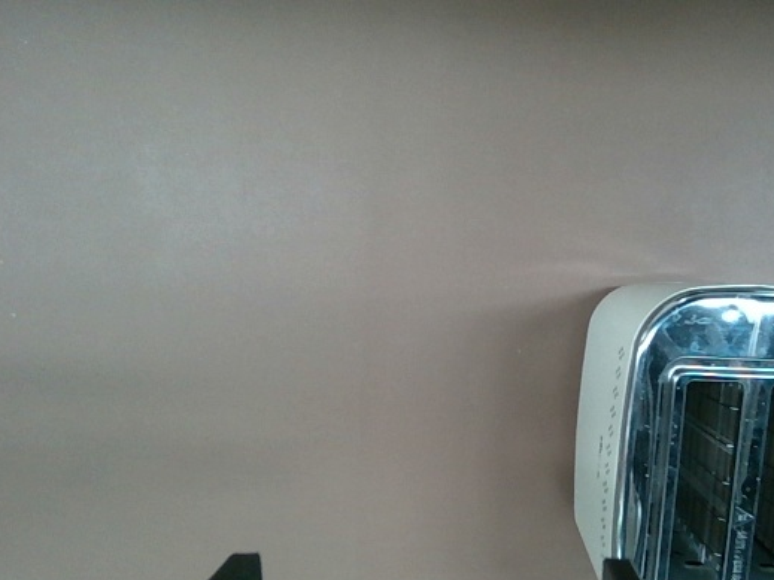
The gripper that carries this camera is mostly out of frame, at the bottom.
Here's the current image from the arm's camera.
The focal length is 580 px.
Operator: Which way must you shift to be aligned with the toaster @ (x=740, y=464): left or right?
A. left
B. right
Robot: B
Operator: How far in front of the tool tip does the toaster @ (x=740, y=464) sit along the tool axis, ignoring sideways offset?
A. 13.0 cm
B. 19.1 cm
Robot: B
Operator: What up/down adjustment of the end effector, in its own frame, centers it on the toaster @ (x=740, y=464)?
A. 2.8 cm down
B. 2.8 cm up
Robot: A
